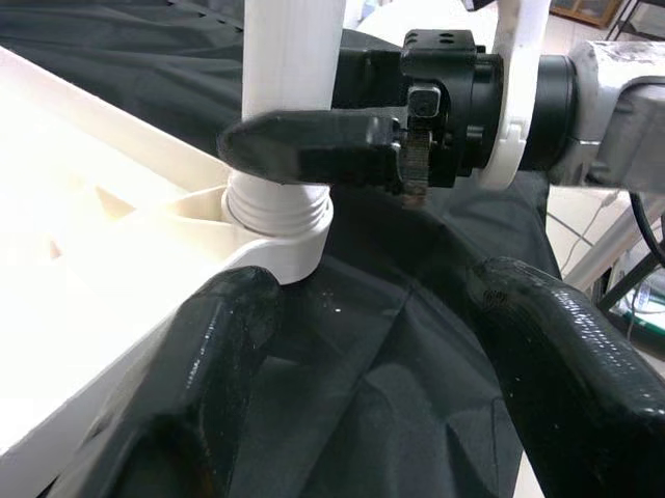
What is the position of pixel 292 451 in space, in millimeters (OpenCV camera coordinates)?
(-16, 71, 148)

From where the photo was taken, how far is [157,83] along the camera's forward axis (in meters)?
0.303

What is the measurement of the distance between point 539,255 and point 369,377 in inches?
6.13

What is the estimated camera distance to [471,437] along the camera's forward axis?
0.166 meters

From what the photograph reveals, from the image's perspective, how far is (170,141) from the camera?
205 mm

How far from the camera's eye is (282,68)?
0.469 ft

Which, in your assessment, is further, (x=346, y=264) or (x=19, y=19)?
(x=19, y=19)

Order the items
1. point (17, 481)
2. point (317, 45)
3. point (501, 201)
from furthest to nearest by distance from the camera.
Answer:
point (501, 201)
point (317, 45)
point (17, 481)

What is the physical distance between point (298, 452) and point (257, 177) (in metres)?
0.101

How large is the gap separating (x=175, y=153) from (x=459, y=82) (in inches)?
5.39

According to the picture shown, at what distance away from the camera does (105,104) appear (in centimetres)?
21.8

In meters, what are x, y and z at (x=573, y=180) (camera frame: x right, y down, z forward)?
(0.094, -0.028, 0.168)

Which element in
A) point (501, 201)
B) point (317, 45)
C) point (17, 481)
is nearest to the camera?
point (17, 481)

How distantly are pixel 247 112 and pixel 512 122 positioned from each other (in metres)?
0.096

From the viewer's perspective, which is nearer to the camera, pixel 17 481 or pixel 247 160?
pixel 17 481

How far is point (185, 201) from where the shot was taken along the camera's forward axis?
18.6cm

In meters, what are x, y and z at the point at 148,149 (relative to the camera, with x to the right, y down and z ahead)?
(-0.096, -0.051, 0.215)

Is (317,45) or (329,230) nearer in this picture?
(317,45)

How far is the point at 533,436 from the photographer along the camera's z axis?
0.070 metres

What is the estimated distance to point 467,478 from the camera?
15.4 cm

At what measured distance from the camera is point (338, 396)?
0.165 metres

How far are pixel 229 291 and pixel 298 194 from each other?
97 millimetres

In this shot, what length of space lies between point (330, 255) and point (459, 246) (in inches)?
3.03
